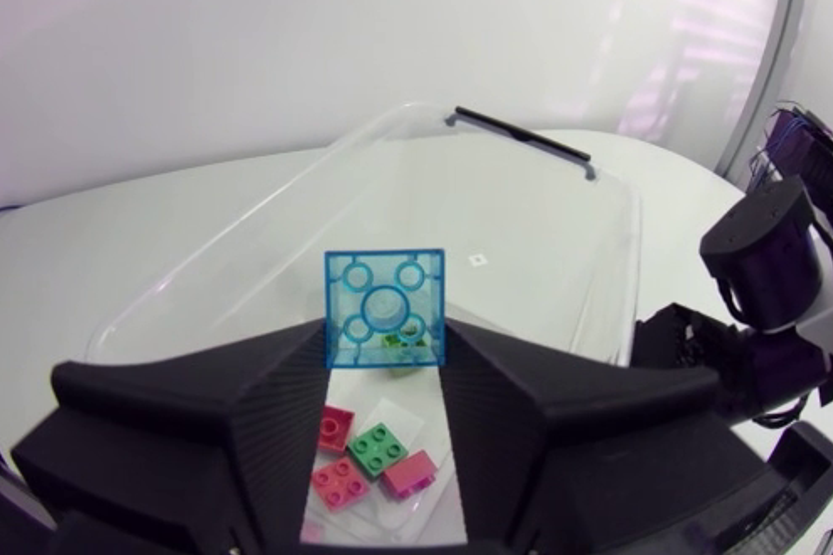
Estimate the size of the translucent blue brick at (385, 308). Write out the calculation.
Actual size: about 3.2 cm
Endpoints: (327, 310), (443, 307)
Size in pixels = sqrt((443 - 327)^2 + (310 - 307)^2) = 116 px
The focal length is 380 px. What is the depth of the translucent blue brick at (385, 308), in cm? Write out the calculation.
Distance from the camera = focal length * actual size / size in pixels = 380 * 3.2 / 116 = 10.5 cm
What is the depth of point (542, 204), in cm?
26.5
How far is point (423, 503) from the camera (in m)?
0.220
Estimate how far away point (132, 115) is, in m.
0.438
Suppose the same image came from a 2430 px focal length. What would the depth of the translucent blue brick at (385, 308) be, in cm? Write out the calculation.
Distance from the camera = focal length * actual size / size in pixels = 2430 * 3.2 / 116 = 67.0 cm
